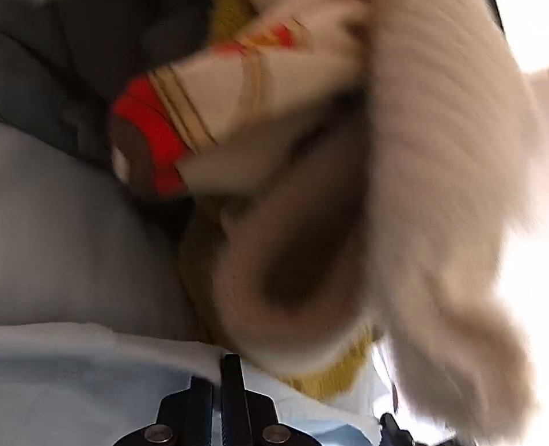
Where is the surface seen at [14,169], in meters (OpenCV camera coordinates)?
(-0.096, -0.023, 0.107)

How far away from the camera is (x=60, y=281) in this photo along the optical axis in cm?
10.7

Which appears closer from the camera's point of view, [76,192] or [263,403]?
[263,403]

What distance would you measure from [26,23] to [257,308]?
15.0cm

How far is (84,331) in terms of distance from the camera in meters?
0.10

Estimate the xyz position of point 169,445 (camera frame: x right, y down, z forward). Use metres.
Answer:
(-0.022, 0.051, 0.067)

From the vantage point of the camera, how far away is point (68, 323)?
0.328ft

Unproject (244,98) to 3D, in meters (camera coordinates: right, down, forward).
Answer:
(-0.006, -0.027, 0.075)

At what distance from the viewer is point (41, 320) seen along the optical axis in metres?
0.10

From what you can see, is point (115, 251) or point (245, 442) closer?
point (245, 442)

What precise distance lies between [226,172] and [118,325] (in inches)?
2.95

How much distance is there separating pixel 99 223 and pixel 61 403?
7.1 centimetres

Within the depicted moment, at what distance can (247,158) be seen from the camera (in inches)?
3.43

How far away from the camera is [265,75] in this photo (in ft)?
0.24

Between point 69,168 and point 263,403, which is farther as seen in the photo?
point 69,168

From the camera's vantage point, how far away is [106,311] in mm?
117

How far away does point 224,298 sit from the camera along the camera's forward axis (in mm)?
98

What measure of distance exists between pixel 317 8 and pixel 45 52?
118mm

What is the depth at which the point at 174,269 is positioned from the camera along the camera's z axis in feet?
0.48

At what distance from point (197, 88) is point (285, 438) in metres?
0.08
